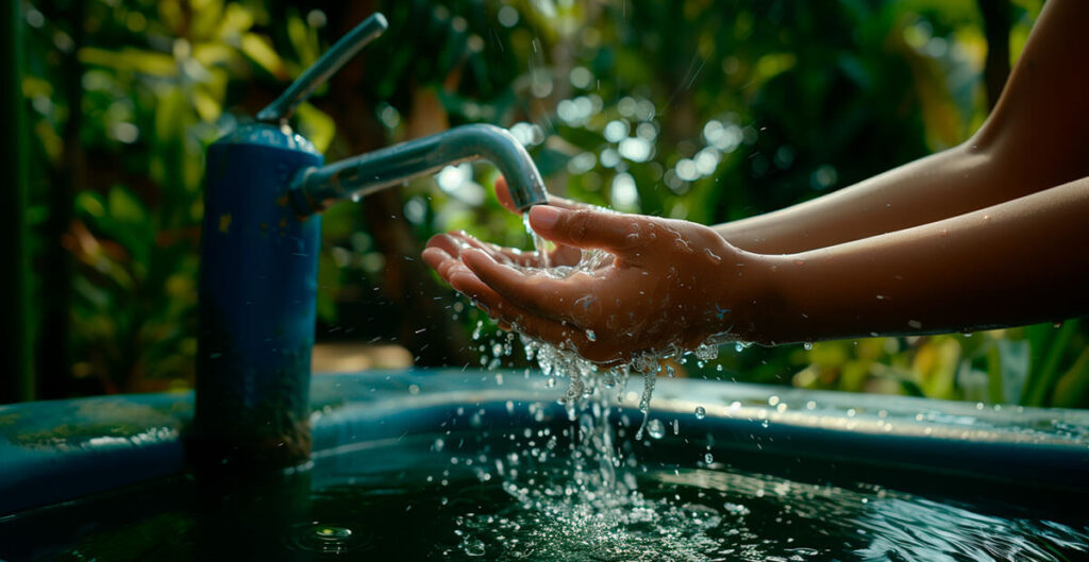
[INFO] object length the blue metal pipe at x=256, y=300: 7.4 in
[INFO] grip width for the blue metal pipe at x=256, y=300: 2.5 in
[INFO] Euclidean distance the blue metal pipe at x=256, y=300 to the curved metal spout at x=418, y=165: 4.9 in
